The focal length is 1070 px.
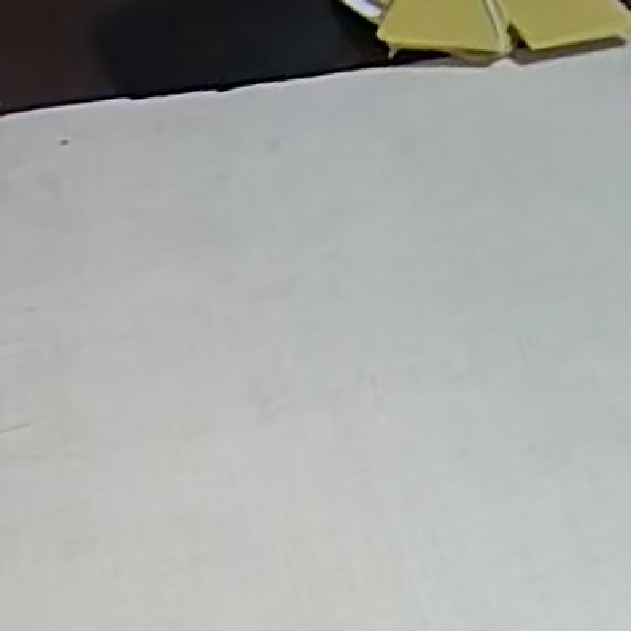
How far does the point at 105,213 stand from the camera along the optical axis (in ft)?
1.370

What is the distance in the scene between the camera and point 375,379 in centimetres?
35.7

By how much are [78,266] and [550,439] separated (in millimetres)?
182

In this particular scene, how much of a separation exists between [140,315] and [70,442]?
0.058 m

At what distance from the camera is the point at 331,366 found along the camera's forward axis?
1.189 ft

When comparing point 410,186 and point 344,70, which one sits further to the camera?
point 344,70

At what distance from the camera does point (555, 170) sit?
1.431 feet

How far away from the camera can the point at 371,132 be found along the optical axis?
451 millimetres

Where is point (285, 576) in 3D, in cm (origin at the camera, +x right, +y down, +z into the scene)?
(-0.9, 7.5, 31.0)

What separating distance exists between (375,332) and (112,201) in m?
0.125

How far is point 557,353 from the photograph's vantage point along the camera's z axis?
36.1 cm

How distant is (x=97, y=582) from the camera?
30.5 centimetres

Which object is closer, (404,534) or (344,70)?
(404,534)

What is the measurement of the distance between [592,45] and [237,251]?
20.3 cm

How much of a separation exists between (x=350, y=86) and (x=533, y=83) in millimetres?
81

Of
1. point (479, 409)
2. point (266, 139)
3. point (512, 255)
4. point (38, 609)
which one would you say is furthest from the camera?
point (266, 139)

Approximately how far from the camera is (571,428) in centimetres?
34.0

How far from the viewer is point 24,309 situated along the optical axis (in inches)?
15.02

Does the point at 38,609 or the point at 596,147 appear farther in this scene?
the point at 596,147

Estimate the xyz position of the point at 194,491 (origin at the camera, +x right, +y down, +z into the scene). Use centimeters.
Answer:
(-3.7, 5.4, 32.7)

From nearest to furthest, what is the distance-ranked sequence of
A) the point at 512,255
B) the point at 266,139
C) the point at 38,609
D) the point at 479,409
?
the point at 38,609 → the point at 479,409 → the point at 512,255 → the point at 266,139

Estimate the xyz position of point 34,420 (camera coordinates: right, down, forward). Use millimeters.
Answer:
(-91, 34, 346)

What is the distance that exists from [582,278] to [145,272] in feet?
0.524
